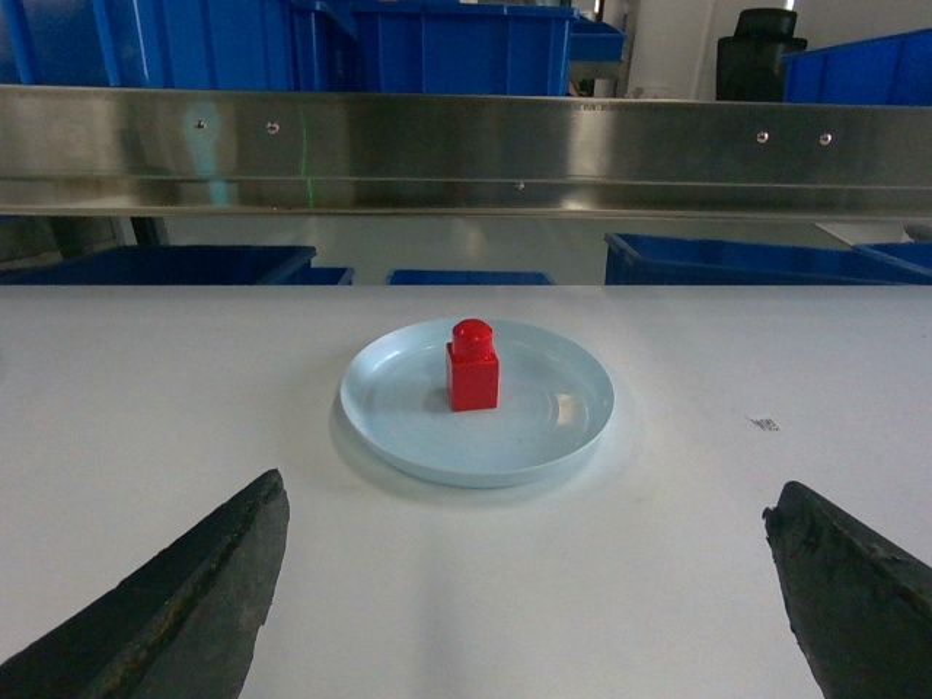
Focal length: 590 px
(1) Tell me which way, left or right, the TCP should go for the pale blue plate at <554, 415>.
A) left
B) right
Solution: B)
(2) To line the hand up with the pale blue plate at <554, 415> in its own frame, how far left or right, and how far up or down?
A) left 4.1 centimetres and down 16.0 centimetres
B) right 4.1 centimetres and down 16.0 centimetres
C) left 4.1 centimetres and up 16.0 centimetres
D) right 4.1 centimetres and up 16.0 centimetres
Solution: B)
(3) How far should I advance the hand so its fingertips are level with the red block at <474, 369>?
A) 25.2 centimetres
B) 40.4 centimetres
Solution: A)
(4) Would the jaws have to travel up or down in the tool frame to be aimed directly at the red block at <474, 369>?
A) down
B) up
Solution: A)
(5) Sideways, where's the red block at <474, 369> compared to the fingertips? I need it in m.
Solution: Left 0.013 metres
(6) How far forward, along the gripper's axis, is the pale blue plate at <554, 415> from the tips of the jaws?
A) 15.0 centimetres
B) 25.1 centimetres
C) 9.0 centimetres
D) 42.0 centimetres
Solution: B)
